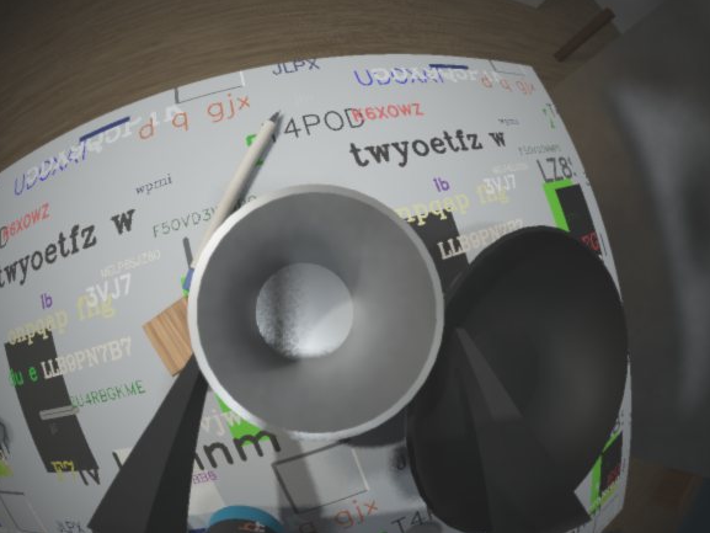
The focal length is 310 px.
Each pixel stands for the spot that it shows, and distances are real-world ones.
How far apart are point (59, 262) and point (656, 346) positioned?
64.1 centimetres

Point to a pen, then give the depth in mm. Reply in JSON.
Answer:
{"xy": [234, 188], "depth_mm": 164}

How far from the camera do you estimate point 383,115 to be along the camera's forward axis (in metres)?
0.203

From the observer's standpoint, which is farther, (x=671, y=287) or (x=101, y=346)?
(x=671, y=287)

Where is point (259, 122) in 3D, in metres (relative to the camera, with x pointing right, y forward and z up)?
(-0.062, 0.181, 0.094)

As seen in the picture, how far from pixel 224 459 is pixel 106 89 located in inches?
49.44

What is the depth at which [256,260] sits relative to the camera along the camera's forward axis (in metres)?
0.132

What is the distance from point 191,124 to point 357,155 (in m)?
0.113

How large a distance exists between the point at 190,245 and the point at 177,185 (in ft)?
0.130

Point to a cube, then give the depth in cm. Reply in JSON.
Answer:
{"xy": [171, 336], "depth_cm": 12.7}

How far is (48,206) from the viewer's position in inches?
5.45

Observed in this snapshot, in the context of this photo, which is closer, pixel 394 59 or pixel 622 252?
pixel 394 59

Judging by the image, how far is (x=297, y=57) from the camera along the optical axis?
91.5cm

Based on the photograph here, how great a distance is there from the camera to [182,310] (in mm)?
130

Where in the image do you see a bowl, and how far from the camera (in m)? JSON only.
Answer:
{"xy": [538, 356], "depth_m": 0.202}

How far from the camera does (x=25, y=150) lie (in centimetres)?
62.8

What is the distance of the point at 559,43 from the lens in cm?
140.2

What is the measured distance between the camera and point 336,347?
0.169m

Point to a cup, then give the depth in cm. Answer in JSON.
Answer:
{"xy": [315, 313], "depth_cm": 16.9}

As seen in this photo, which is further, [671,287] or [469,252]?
[671,287]

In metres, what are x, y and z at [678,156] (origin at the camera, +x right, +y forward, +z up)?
(0.374, 0.204, 0.127)
